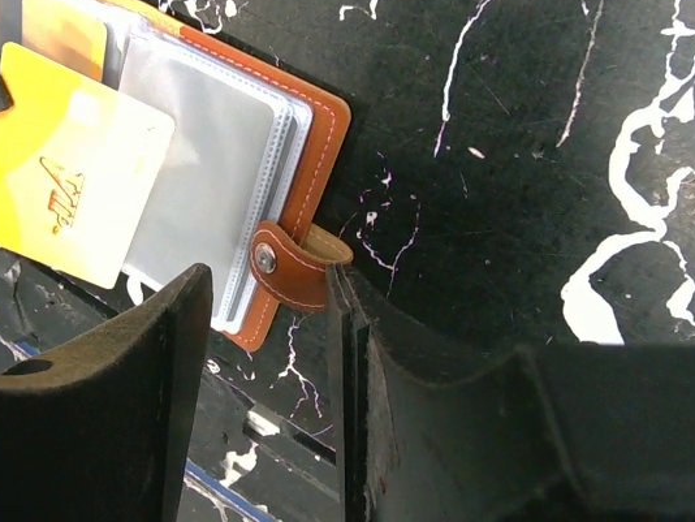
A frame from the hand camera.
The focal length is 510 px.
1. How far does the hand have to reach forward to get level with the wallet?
0.027 m
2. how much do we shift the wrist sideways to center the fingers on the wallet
Left 0.002 m
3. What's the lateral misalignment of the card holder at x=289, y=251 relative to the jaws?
Right 0.007 m
